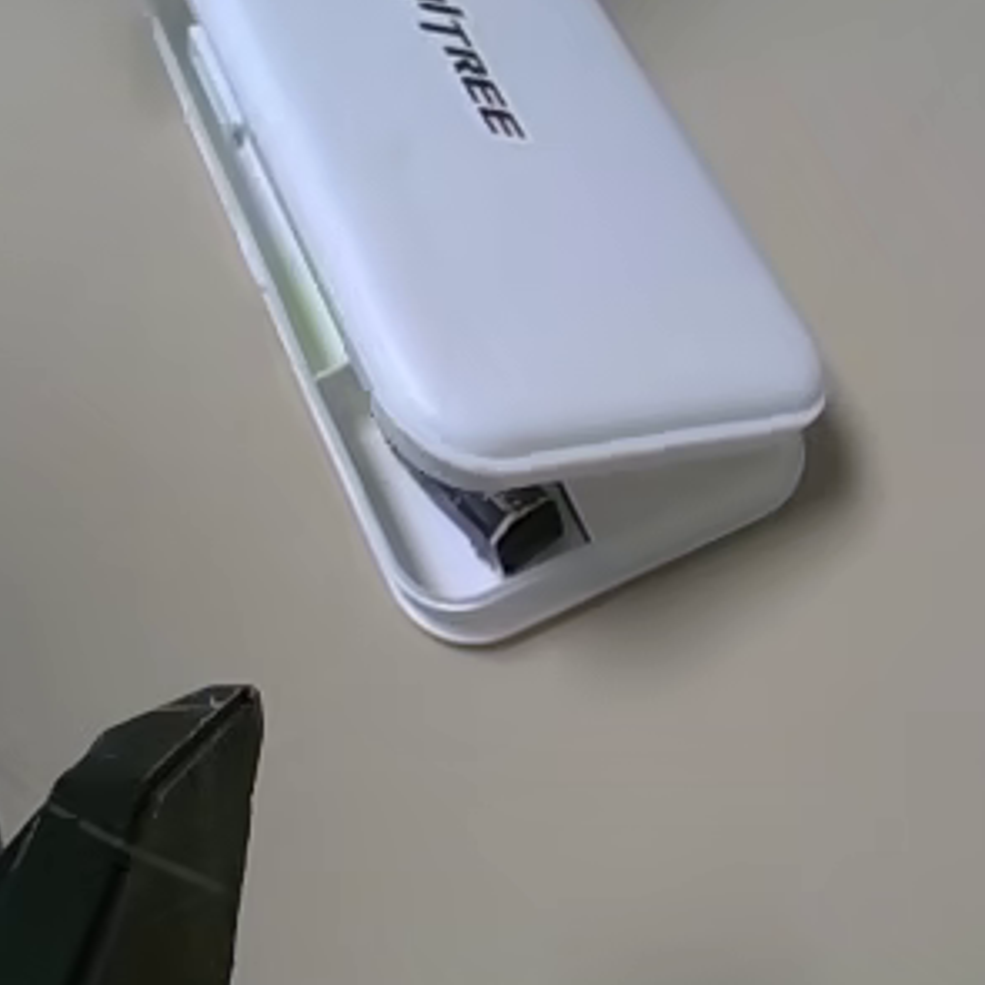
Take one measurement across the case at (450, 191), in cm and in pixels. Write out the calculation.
True size: about 9.4 cm
Opposite edges: (256, 276), (660, 101)
Size in the image = sqrt((660 - 256)^2 + (276 - 101)^2) = 440 px
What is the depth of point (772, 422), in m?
0.238
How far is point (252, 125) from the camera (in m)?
0.240
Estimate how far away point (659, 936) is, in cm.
23.3
